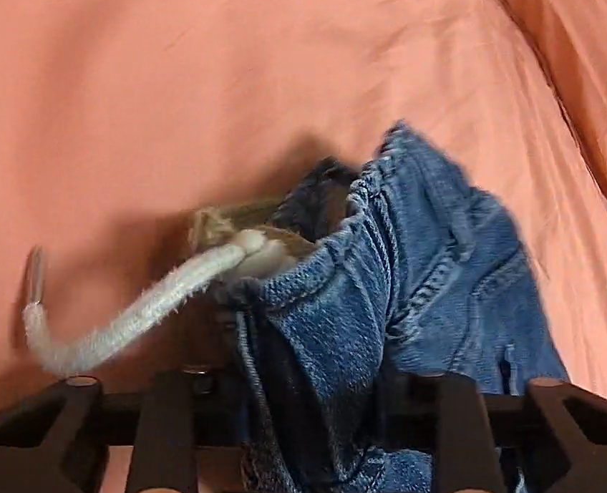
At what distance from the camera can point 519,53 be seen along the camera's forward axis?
0.639 metres

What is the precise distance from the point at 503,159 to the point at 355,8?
200 mm

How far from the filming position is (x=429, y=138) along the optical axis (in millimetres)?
337

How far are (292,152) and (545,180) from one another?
0.381 metres

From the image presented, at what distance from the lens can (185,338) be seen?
0.149m

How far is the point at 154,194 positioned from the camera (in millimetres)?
165

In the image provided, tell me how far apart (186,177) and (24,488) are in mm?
129

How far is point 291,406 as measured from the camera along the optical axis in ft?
0.382

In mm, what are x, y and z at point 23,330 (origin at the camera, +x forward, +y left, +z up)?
(127, 75, -23)

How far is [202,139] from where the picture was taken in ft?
0.602

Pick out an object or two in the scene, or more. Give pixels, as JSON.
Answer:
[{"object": "white drawstring", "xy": [129, 314]}, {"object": "bunched elastic waistband", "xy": [387, 257]}]

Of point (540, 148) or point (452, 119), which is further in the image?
point (540, 148)

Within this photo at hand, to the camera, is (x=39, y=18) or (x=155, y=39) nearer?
(x=39, y=18)

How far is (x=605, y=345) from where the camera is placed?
0.488m

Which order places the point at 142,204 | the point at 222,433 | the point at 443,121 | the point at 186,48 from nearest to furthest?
the point at 222,433, the point at 142,204, the point at 186,48, the point at 443,121

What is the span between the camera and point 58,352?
0.120 metres

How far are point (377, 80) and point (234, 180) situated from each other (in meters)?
0.155

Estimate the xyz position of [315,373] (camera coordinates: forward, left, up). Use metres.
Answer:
(0.115, -0.003, -0.028)
